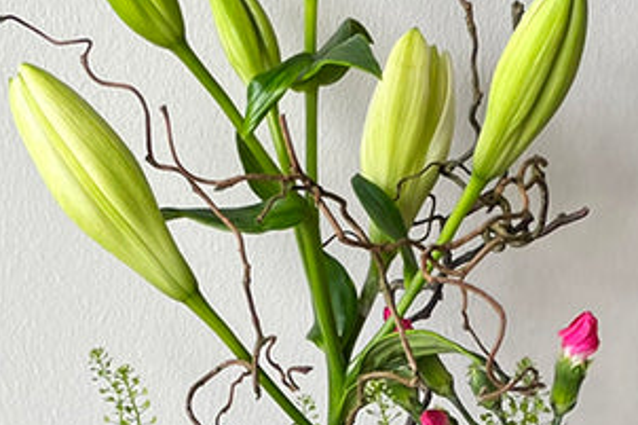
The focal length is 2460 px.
- How long is it, the green lily bud near (98, 180)? Tell me briefly.
- It measures roughly 10.2 cm.
- Could you tell me the width of the green lily bud near (98, 180)? Tell me briefly.
- I'd estimate 3.2 cm.
